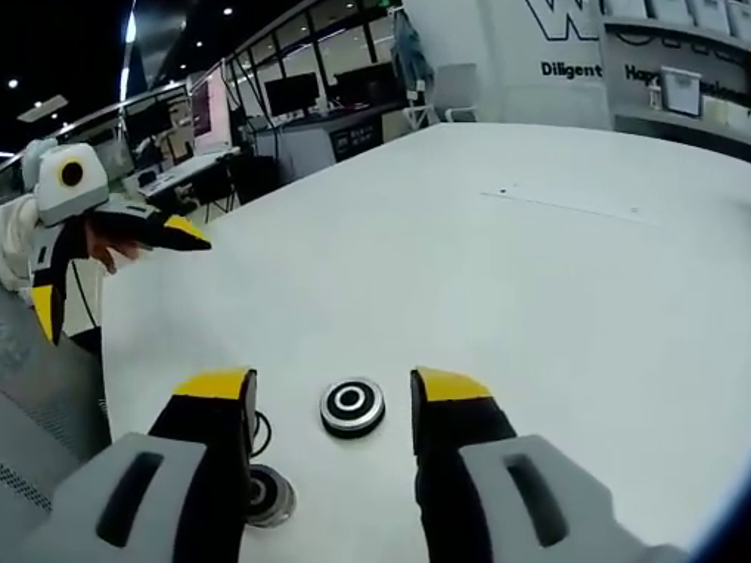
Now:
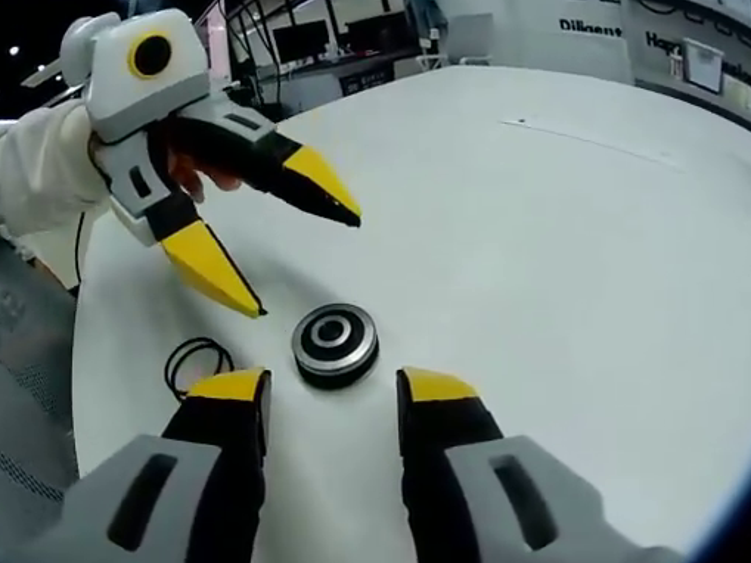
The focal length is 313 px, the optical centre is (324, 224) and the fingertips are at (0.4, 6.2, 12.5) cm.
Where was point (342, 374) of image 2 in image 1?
[359, 430]
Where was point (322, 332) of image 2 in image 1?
[343, 399]
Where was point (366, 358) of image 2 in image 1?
[377, 417]
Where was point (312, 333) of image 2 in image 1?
[335, 399]
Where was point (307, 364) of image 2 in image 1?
[331, 421]
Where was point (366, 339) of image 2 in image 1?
[376, 403]
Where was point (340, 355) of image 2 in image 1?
[357, 416]
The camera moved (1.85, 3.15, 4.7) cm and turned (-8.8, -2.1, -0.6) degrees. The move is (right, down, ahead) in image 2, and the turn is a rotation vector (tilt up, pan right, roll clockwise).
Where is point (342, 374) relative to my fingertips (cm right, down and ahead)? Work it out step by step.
In image 1: (359, 430)
Lens distortion: too large to triangulate
Depth ≈ 12.9 cm
Right of the camera ≈ 0.8 cm
Down from the camera ≈ 6.8 cm
From the fingertips = (right, down, depth) − fingertips = (0.8, 6.8, 12.9) − (0.4, 6.2, 12.5) = (0.4, 0.6, 0.4) cm
If I closed now, would that point be between the fingertips? yes
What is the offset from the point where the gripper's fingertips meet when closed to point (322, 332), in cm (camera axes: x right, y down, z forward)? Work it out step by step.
In image 1: (343, 399)
Lens distortion: too large to triangulate
Depth ≈ 14.4 cm
Right of the camera ≈ -0.1 cm
Down from the camera ≈ 5.2 cm
From the fingertips = (right, down, depth) − fingertips = (-0.1, 5.2, 14.4) − (0.4, 6.2, 12.5) = (-0.5, -1.0, 1.9) cm
If I closed now, would that point be between the fingertips? no
